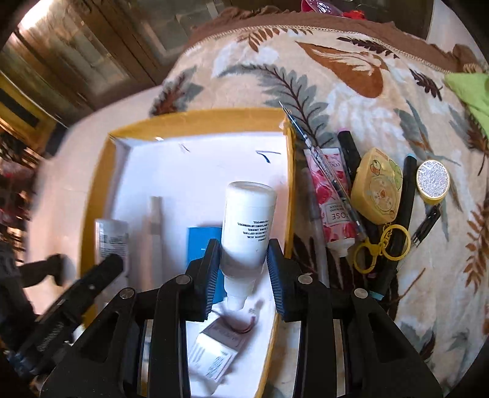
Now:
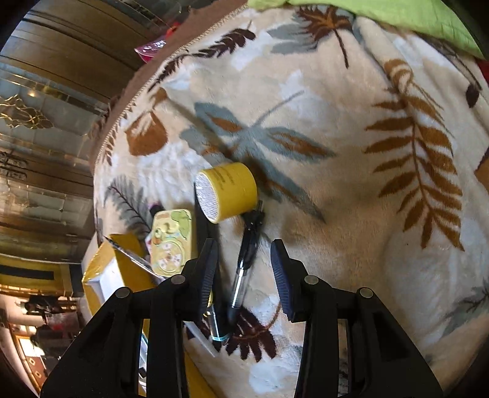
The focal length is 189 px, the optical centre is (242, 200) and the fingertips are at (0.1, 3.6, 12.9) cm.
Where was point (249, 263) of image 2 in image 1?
[421, 238]
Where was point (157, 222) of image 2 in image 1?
[376, 155]
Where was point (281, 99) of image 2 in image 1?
[451, 158]
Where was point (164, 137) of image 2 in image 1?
[375, 93]
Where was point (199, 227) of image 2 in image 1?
[407, 190]
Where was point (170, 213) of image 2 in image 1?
[389, 159]
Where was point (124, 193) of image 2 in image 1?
[295, 88]
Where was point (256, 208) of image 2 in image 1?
[436, 206]
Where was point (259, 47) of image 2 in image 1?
[443, 110]
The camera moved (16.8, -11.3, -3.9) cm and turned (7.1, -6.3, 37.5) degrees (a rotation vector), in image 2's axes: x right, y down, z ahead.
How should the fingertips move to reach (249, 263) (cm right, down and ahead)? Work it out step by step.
Match in image 1: (421, 238)
Lens distortion: too large to triangulate
Depth by eye ≈ 13.5 cm
Right of the camera ≈ 0.5 cm
Down from the camera ≈ 4.7 cm
From the fingertips = (right, down, depth) - fingertips = (0.5, 4.7, 13.5) - (0.1, 3.6, 12.9) = (0.4, 1.1, 0.6) cm
Would closing now pinch that exact spot? maybe
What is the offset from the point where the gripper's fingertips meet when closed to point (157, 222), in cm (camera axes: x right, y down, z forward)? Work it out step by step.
Match in image 1: (376, 155)
Lens distortion: too large to triangulate
Depth by eye ≈ 16.6 cm
Right of the camera ≈ -8.1 cm
Down from the camera ≈ 2.1 cm
From the fingertips = (right, down, depth) - fingertips = (-8.1, 2.1, 16.6) - (0.1, 3.6, 12.9) = (-8.2, -1.5, 3.7) cm
Would closing now pinch that exact spot? no
